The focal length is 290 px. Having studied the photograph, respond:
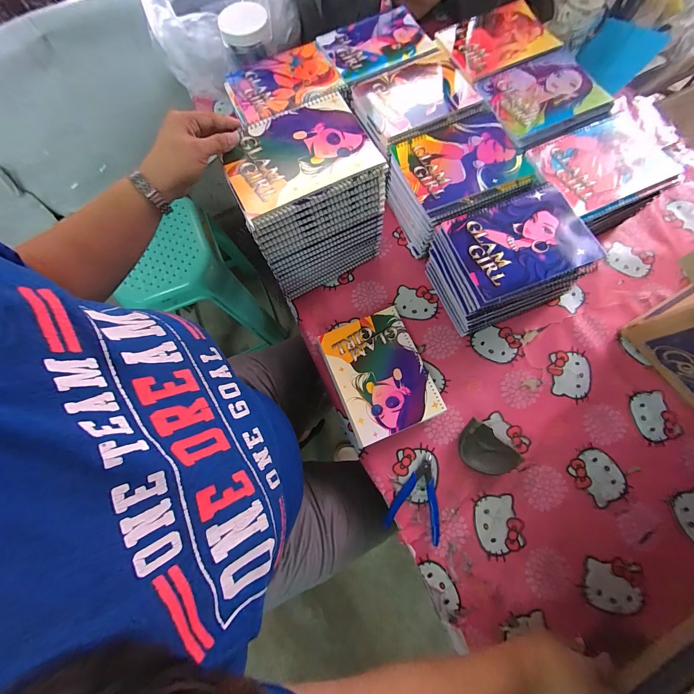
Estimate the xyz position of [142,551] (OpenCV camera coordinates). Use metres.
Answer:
(-0.127, 0.127, 0.182)

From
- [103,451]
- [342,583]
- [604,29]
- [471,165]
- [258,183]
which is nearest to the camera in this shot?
[103,451]

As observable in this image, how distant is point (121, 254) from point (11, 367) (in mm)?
257

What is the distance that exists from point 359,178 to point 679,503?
2.186ft

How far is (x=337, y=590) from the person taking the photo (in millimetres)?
1048

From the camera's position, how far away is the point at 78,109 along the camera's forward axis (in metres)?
0.69

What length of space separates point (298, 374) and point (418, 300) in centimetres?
29.7

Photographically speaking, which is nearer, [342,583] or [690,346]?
[690,346]

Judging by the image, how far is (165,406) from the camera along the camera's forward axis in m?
0.24

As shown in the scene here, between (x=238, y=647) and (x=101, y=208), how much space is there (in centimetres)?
45.0

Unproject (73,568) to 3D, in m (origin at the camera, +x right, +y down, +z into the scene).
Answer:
(-0.142, 0.114, 0.151)

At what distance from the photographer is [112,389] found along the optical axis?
0.21 metres

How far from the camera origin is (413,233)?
1.843ft

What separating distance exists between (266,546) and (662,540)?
576mm

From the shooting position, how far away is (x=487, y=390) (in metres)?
0.50

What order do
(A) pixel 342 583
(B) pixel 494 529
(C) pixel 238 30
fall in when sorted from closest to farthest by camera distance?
(B) pixel 494 529, (C) pixel 238 30, (A) pixel 342 583

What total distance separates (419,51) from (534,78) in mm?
225

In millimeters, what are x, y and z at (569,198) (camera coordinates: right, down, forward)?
(356, -236, 465)

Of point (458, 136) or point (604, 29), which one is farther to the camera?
point (604, 29)

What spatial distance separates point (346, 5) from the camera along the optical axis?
2.131 ft

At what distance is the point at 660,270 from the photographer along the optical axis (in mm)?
541

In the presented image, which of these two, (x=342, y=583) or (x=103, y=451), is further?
(x=342, y=583)

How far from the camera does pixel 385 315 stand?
0.52 m
